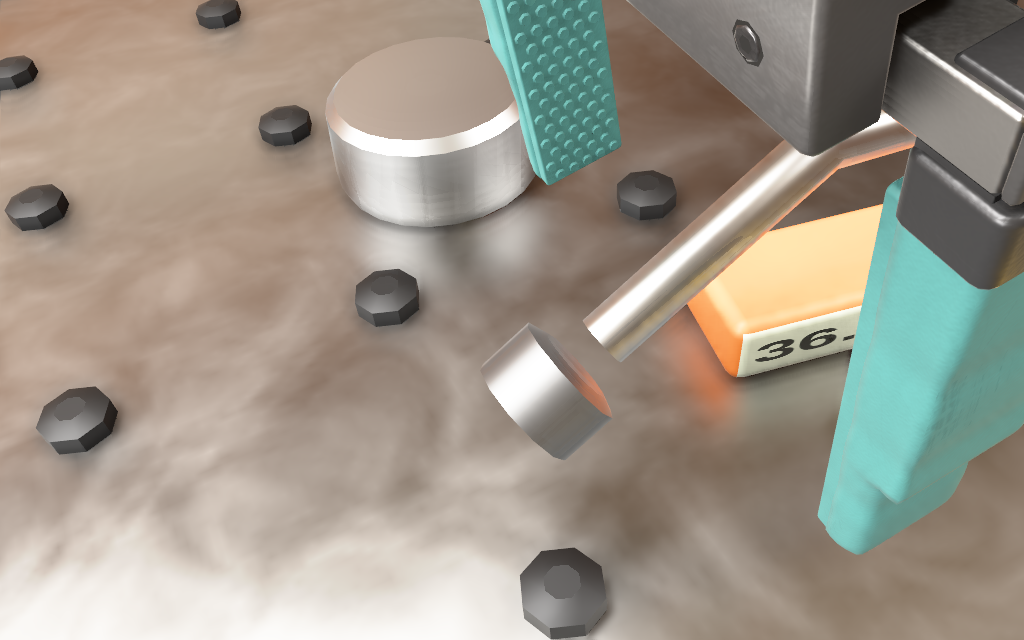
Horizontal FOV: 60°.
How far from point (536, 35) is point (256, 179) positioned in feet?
0.93

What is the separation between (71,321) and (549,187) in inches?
8.86

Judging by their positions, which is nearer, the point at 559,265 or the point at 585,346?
the point at 585,346

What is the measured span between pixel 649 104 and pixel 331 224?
0.592ft

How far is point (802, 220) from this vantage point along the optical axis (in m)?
0.40

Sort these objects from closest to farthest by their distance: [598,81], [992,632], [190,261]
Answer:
[598,81] < [992,632] < [190,261]

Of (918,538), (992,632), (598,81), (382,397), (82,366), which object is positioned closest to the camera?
(598,81)

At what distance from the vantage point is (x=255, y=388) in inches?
13.87

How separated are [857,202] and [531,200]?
149mm

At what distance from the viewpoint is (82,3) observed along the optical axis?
24.09 inches

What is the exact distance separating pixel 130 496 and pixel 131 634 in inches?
2.17

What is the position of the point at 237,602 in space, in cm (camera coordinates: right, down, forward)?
(-9.0, 9.2, 28.8)

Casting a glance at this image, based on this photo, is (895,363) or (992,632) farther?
(992,632)

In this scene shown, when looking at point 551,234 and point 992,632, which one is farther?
point 551,234

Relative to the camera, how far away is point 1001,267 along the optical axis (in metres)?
0.09

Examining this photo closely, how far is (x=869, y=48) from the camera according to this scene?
0.08 m

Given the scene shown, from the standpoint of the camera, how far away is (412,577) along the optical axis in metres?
0.29

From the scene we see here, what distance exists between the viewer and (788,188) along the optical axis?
0.760 feet

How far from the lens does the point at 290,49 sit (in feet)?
1.78

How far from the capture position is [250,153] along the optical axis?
468 mm

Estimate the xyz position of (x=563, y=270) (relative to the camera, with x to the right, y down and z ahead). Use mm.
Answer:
(23, -22, 386)

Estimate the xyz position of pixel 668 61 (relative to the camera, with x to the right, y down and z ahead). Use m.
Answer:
(0.088, -0.146, 0.498)

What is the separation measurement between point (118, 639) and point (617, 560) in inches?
6.39
